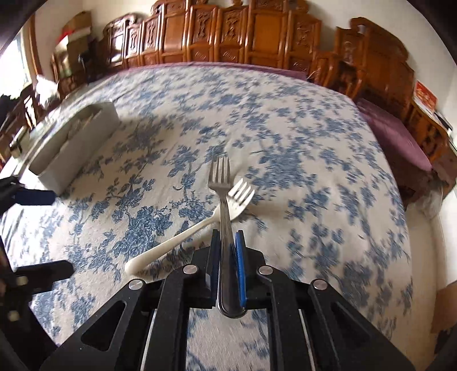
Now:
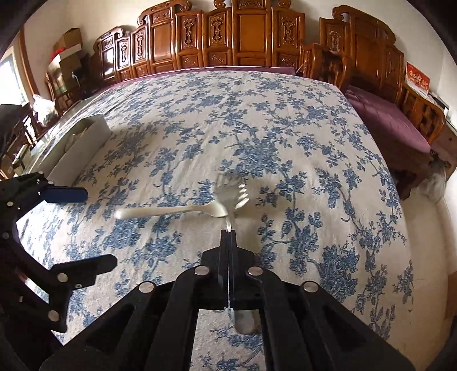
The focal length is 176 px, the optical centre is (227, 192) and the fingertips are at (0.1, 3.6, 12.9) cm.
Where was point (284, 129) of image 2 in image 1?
[307, 140]
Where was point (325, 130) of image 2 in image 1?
[343, 145]
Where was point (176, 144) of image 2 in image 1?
[197, 144]
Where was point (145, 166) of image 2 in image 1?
[162, 164]
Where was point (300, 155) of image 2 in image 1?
[322, 169]
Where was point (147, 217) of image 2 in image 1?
[167, 223]
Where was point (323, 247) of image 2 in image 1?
[344, 263]
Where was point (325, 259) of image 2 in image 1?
[345, 274]
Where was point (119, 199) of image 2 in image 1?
[132, 200]
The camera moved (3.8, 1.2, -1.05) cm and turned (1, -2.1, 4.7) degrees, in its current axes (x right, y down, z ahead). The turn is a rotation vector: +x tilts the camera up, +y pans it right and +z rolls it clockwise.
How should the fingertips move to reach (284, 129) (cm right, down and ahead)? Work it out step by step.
In image 1: (307, 140)
Lens distortion: too large to triangulate
Depth ≈ 26.3 cm
Right of the camera ≈ 9.3 cm
Down from the camera ≈ -10.2 cm
From the fingertips = (right, down, depth) - fingertips = (9.3, -10.2, 26.3) - (0.1, 3.6, 12.9) = (9.2, -13.8, 13.4) cm
Between the fingers? no
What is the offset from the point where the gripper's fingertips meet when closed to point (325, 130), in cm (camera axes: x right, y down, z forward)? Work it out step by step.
In image 1: (343, 145)
Lens distortion: too large to triangulate
Depth ≈ 26.3 cm
Right of the camera ≈ 17.3 cm
Down from the camera ≈ -11.0 cm
From the fingertips = (right, down, depth) - fingertips = (17.3, -11.0, 26.3) - (0.1, 3.6, 12.9) = (17.2, -14.6, 13.4) cm
Between the fingers? no
